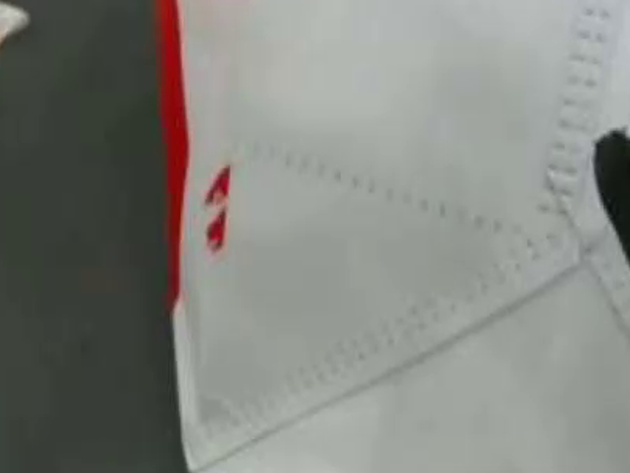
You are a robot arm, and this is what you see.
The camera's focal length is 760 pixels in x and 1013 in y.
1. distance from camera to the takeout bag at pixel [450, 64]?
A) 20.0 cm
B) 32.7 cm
A) 20.0 cm
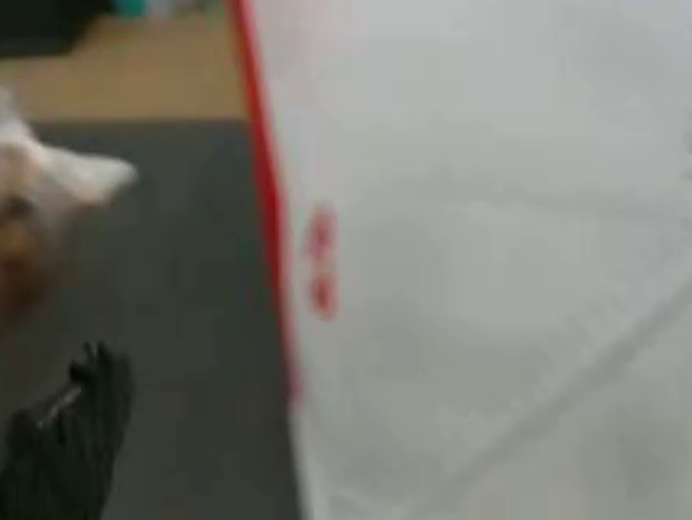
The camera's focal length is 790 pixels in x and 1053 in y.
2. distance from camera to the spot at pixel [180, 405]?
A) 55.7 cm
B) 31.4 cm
B) 31.4 cm
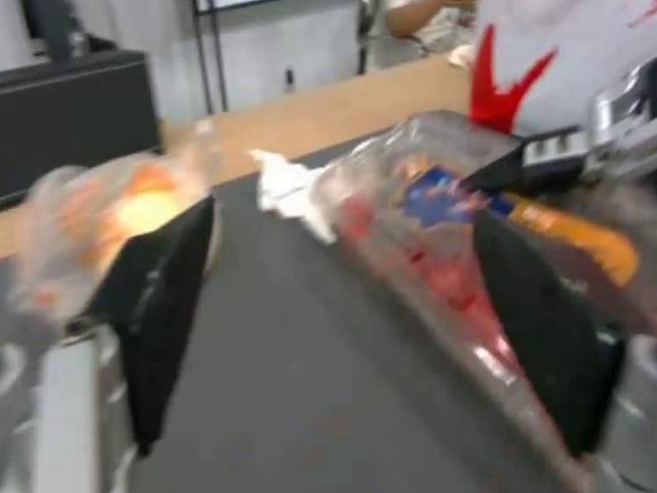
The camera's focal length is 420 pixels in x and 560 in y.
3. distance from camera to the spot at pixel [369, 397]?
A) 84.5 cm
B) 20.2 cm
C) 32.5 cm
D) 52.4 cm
B) 20.2 cm
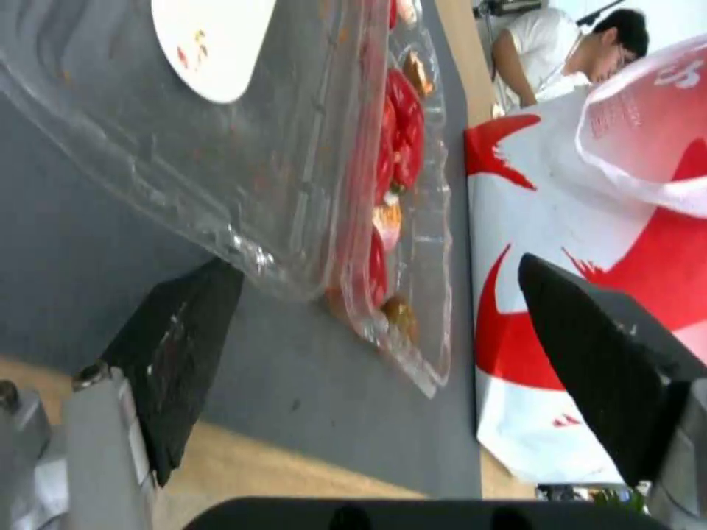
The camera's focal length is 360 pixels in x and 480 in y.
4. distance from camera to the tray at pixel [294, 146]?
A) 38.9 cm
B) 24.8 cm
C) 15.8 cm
C) 15.8 cm
